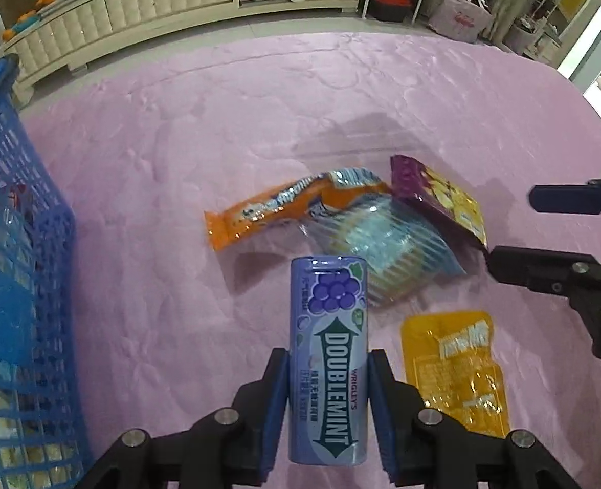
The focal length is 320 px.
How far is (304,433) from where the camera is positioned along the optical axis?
0.291ft

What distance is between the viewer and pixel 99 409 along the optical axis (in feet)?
0.429

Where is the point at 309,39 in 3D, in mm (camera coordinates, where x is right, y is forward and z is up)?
(5, 301, 234)

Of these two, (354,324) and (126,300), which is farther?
(126,300)

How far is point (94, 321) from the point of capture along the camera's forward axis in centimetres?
15.4

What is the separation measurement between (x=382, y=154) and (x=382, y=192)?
0.057 m

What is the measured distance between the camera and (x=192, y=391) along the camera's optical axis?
0.141 m

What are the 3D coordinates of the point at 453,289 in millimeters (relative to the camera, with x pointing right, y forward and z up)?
(93, 174, -26)

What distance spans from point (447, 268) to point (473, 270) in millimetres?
33

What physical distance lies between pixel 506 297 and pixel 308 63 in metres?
0.269

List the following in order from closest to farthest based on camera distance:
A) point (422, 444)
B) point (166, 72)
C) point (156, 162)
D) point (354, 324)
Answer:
point (422, 444) < point (354, 324) < point (156, 162) < point (166, 72)

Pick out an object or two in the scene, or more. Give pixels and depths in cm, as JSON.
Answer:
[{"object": "yellow pouch", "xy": [460, 367], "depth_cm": 14.5}, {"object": "pink cloth", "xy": [219, 111], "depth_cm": 23.5}, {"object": "light blue striped packet", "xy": [388, 249], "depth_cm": 15.8}, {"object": "purple Doublemint gum tin", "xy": [329, 362], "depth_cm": 9.6}, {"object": "orange packet", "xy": [265, 213], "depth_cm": 16.6}]

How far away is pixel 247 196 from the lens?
0.197m

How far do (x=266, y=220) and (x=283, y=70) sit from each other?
7.16 inches

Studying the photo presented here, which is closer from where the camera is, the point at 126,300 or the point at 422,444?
the point at 422,444

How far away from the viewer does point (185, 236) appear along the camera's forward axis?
0.596 feet

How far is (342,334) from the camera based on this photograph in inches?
3.90

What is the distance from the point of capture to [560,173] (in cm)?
24.1
